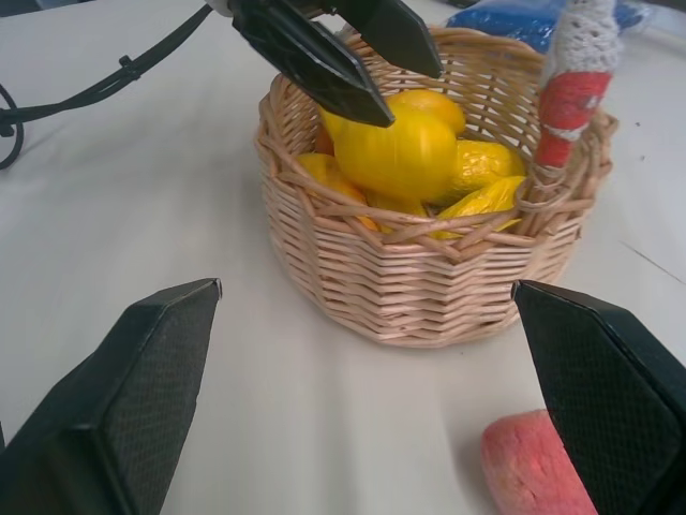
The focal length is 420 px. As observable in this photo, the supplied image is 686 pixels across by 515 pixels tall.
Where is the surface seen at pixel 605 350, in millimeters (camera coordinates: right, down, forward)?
(44, 15, 68)

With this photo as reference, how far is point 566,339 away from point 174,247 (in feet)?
0.830

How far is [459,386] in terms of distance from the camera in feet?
0.705

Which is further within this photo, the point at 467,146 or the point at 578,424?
the point at 467,146

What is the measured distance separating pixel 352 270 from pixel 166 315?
0.124 meters

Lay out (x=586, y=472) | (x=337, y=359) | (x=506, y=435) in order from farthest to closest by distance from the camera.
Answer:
(x=337, y=359) > (x=506, y=435) > (x=586, y=472)

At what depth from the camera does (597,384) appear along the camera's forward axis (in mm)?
69

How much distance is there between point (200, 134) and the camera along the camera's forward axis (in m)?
0.355

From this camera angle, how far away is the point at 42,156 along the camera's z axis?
0.349 m

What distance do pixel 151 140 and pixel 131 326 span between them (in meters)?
0.329

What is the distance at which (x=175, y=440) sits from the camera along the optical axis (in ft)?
0.240

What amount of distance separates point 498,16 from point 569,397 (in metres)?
0.488

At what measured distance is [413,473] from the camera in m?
0.191

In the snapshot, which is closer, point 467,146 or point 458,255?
point 458,255

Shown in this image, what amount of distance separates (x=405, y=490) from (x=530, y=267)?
11.3cm

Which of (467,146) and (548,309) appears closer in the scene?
(548,309)

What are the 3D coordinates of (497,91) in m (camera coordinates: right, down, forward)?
(0.110, -0.111, 0.284)

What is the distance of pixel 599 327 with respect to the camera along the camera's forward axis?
69mm

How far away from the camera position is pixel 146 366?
0.064 metres

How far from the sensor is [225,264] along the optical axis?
0.885ft

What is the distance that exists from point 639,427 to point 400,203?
0.636 feet

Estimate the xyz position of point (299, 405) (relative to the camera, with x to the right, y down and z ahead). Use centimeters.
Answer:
(-1.8, 7.5, 21.3)

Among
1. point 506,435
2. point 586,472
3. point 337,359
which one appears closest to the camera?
point 586,472
